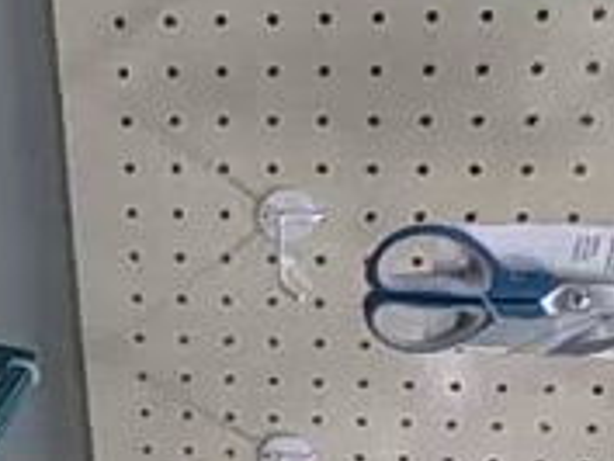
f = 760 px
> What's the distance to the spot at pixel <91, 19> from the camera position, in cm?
41.3 centimetres
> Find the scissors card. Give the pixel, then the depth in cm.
<584, 292>, 38.2 centimetres
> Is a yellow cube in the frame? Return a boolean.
False
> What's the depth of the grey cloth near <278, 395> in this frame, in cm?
Not in this picture
